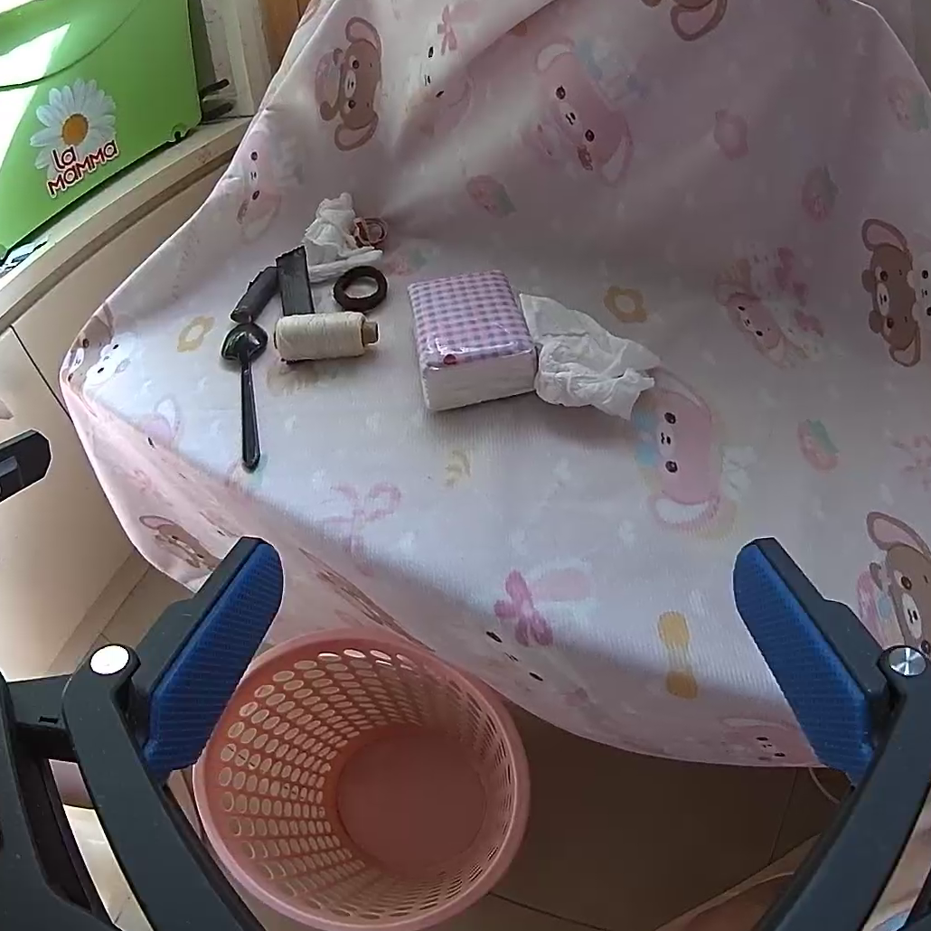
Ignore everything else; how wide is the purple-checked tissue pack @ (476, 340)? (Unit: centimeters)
About 5.2 cm, judging by the image.

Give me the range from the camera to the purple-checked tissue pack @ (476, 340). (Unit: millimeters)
That's 248 mm.

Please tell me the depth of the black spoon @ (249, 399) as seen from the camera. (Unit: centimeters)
The camera is 26.4 cm from the black spoon @ (249, 399).

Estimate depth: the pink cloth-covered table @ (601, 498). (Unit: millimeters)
Around 220 mm.

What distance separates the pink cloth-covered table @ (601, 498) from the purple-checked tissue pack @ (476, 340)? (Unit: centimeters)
Best guess: 8.8 cm.

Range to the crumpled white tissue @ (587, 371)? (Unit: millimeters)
242 mm from the camera.

